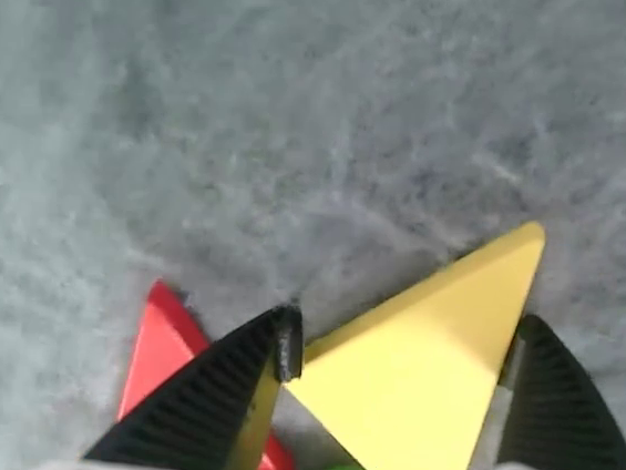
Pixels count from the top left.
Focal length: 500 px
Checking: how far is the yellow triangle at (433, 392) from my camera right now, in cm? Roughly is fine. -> 12 centimeters
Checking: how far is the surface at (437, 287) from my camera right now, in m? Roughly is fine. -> 0.11 meters
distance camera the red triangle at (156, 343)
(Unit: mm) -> 123 millimeters
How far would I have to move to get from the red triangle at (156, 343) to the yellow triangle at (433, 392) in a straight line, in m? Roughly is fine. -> 0.07 meters
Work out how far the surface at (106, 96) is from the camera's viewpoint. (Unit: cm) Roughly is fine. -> 11 centimeters
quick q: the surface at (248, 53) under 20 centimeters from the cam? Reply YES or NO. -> YES
